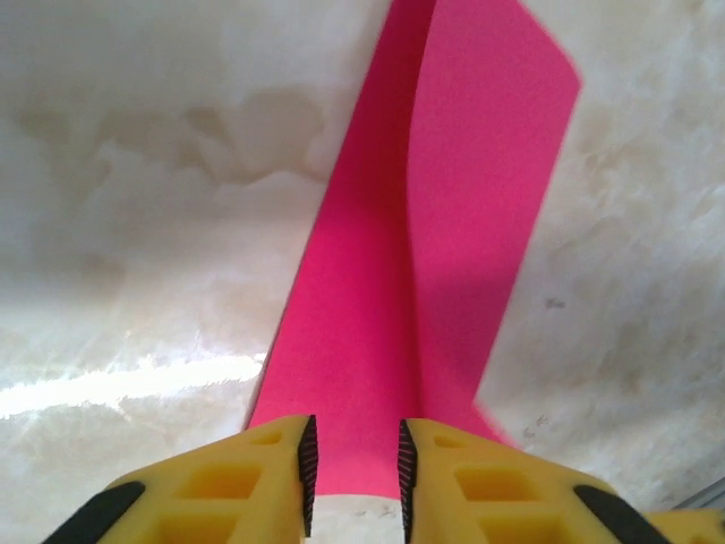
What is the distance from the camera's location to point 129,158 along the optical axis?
0.367 feet

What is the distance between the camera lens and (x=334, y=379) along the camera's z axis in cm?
16.4

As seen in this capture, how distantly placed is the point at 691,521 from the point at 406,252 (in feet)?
0.375

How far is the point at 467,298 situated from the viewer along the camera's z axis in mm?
187

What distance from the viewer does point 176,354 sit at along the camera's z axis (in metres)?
0.132

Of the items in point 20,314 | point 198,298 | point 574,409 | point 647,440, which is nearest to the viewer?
point 20,314

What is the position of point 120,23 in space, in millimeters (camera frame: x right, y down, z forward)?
(-55, -59, 103)

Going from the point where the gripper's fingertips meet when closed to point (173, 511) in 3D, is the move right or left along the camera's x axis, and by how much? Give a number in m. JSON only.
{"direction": "left", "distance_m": 0.025}

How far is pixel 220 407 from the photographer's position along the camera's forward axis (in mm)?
144

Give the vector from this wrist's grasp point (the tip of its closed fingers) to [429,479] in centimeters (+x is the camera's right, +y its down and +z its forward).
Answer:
(1.0, -0.4, -2.8)

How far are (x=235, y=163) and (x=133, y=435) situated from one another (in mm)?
86

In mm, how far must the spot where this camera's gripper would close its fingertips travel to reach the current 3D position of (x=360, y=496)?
113

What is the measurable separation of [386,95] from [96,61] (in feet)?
0.265

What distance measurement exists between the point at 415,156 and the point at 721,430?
437mm

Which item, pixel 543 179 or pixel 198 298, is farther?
pixel 543 179

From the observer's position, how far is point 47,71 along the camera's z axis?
9.9 cm

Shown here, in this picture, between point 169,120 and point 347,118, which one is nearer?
point 169,120

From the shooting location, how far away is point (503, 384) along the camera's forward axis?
8.54 inches

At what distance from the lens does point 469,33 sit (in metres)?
0.150

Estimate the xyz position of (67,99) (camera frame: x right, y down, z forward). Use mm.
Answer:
(-67, -41, 102)

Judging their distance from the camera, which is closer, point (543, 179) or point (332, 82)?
point (332, 82)

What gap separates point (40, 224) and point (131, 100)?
37 millimetres

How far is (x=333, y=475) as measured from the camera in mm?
178

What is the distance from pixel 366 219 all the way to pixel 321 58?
2.02 inches

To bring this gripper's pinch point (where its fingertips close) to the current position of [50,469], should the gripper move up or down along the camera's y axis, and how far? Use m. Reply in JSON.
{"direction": "down", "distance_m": 0.020}

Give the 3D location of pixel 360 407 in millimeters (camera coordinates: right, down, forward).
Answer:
(2, 52, 175)

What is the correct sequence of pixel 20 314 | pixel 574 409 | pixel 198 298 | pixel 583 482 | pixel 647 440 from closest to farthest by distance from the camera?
pixel 583 482 < pixel 20 314 < pixel 198 298 < pixel 574 409 < pixel 647 440
